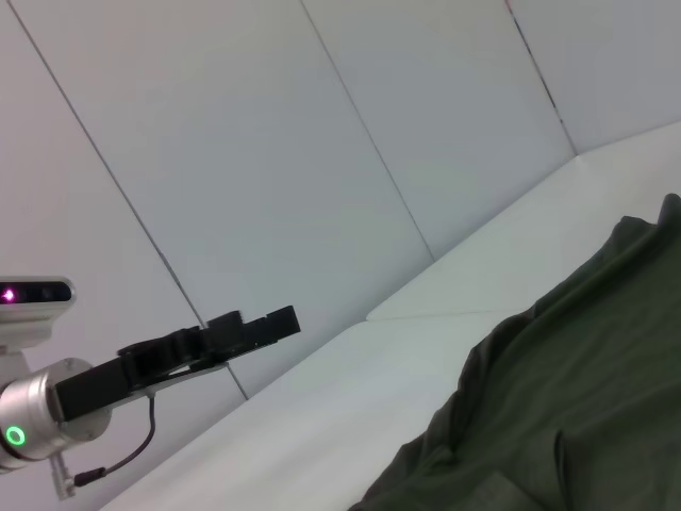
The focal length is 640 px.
which is nearer, the spot at (x=613, y=233) or the spot at (x=487, y=146)
Answer:
the spot at (x=613, y=233)
the depth at the spot at (x=431, y=103)?
Answer:
about 1.080 meters
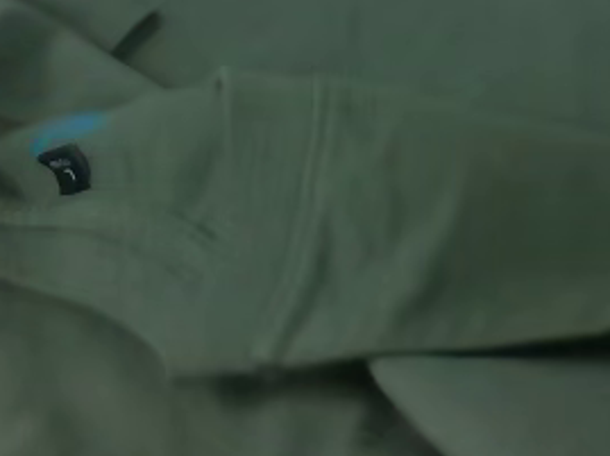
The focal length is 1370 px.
which is nearer, the spot at (x=143, y=137) or the spot at (x=268, y=380)
Answer:
the spot at (x=268, y=380)
the depth at the spot at (x=314, y=368)?
Answer:
about 0.319 meters
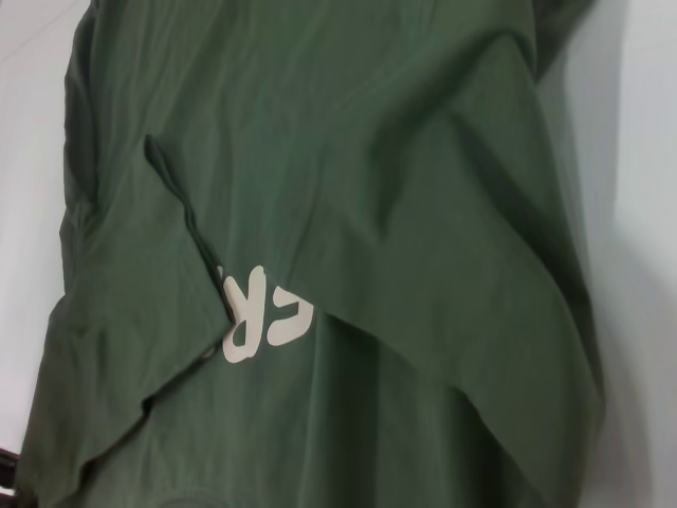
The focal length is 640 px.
which is nearer, the spot at (x=34, y=298) or the spot at (x=520, y=282)
Answer:
the spot at (x=520, y=282)
the depth at the spot at (x=255, y=49)?
Answer:
about 0.398 meters
